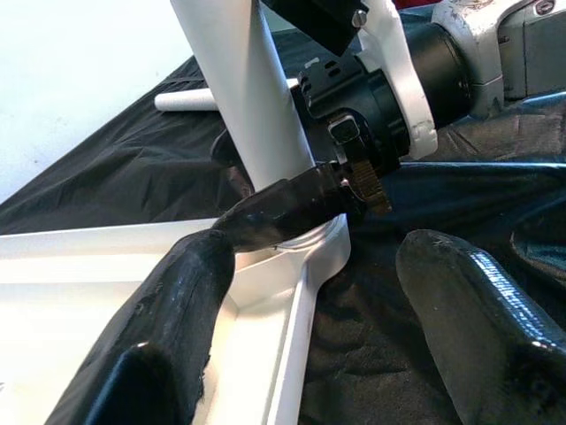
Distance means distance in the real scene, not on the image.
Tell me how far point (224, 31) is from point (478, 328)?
145mm

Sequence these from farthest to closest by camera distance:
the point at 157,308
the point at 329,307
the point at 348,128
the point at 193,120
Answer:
the point at 193,120
the point at 329,307
the point at 348,128
the point at 157,308

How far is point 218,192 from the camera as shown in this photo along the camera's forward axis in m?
0.283

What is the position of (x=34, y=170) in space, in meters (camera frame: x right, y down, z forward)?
(-0.326, -0.051, 0.467)

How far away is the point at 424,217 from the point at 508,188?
0.052 m

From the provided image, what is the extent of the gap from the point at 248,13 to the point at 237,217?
90mm

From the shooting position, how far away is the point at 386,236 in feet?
0.709

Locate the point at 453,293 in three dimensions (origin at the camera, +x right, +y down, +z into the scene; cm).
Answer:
(3.4, 1.7, 7.3)

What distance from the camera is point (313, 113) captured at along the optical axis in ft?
0.520

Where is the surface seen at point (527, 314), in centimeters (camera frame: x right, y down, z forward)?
(4.1, 1.8, 6.0)

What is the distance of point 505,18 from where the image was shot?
0.138 m

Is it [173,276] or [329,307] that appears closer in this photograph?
[173,276]

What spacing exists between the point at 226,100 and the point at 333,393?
14.3cm

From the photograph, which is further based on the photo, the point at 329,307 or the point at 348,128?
the point at 329,307

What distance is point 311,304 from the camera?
189 mm

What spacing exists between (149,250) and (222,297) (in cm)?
16.6

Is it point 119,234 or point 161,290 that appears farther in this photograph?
point 119,234

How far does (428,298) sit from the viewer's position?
0.279ft

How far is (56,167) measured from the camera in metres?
0.437

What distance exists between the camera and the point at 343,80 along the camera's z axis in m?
0.153

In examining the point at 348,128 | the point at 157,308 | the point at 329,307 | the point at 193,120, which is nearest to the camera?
the point at 157,308

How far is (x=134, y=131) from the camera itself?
454 millimetres

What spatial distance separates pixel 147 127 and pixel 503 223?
1.344 feet
